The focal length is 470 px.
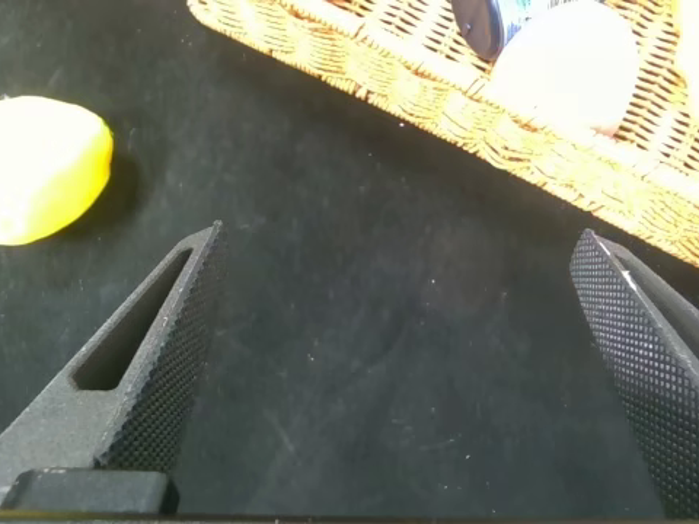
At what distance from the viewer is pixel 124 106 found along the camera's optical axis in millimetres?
282

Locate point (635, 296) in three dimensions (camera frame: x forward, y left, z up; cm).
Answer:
(10.0, -6.2, -0.7)

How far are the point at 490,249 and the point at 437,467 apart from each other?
11.7cm

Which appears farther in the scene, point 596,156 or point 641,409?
point 596,156

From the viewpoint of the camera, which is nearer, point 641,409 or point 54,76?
point 641,409

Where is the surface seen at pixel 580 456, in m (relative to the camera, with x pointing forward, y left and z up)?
(0.234, -0.117, -0.099)

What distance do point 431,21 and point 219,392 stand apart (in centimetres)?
23.8

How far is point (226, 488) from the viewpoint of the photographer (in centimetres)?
24.5

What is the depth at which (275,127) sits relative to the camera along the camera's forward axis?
273 mm

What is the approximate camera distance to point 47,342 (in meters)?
0.265

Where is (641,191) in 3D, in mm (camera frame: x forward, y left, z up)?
(205, -130, 31)

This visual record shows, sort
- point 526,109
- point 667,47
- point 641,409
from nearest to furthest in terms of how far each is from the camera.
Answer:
point 641,409
point 526,109
point 667,47

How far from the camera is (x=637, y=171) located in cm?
19.0

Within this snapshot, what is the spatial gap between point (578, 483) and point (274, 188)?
0.731ft

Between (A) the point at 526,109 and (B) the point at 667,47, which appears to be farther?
(B) the point at 667,47

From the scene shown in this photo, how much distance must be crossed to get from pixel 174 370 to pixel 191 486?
188 mm

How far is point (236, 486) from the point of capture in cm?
24.5

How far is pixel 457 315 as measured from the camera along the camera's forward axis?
0.250 m

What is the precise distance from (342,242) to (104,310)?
0.452ft

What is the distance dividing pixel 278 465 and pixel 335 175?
158 millimetres

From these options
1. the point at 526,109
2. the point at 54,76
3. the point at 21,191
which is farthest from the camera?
the point at 54,76

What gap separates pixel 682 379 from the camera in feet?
0.275

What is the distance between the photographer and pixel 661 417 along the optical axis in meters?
0.090
